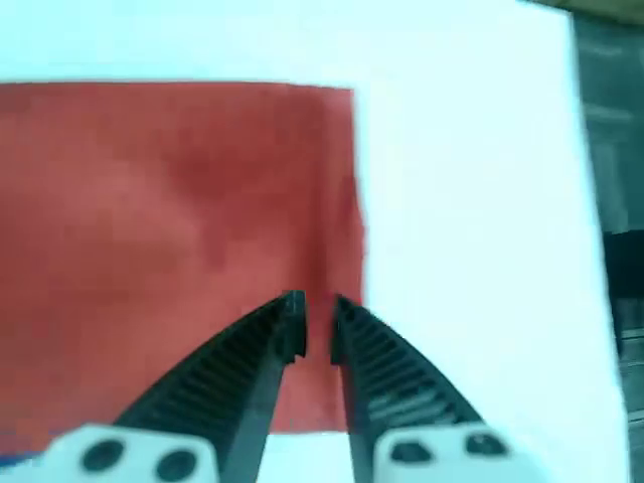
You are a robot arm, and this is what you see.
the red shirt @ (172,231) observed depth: 10 in
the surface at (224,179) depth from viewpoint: 10 in
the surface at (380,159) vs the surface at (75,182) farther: the surface at (380,159)
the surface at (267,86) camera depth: 11 in
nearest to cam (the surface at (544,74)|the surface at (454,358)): the surface at (454,358)
